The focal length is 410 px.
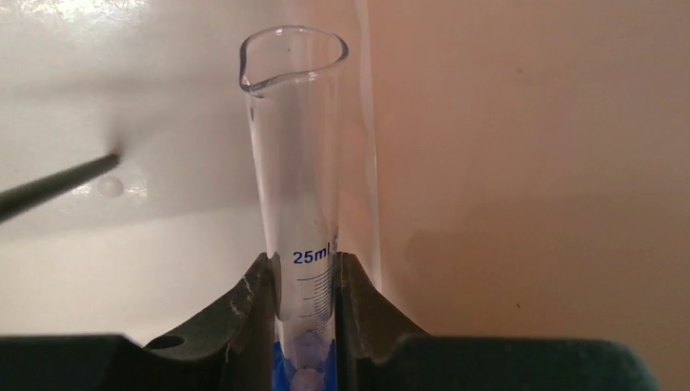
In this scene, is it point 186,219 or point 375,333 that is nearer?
point 375,333

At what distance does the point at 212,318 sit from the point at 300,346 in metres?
0.053

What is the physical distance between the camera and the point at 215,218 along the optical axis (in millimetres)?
169

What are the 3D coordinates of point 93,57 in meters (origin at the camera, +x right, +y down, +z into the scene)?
(-0.082, -0.045, 0.132)

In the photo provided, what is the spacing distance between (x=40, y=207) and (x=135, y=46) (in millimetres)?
70

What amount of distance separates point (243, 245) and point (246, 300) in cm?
8.5

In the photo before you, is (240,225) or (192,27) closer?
(192,27)

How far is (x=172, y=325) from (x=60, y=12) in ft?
0.430

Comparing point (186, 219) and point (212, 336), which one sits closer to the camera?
point (212, 336)

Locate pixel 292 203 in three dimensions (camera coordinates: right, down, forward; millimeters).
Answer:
(-16, 2, 121)

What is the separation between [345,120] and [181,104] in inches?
2.33

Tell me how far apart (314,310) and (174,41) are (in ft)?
0.328

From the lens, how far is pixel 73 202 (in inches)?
5.90

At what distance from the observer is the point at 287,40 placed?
137 mm

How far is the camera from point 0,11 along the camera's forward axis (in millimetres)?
120

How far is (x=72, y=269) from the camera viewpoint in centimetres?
16.0

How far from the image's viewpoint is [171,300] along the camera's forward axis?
17.9 centimetres

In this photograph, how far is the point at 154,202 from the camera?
15.9 centimetres

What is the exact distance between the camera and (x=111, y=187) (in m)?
0.151

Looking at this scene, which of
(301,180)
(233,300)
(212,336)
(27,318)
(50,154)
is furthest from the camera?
(27,318)

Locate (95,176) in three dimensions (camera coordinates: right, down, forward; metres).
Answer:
(-0.091, -0.007, 0.146)

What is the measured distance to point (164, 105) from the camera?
145 mm

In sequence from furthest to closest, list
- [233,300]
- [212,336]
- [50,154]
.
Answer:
[50,154]
[233,300]
[212,336]
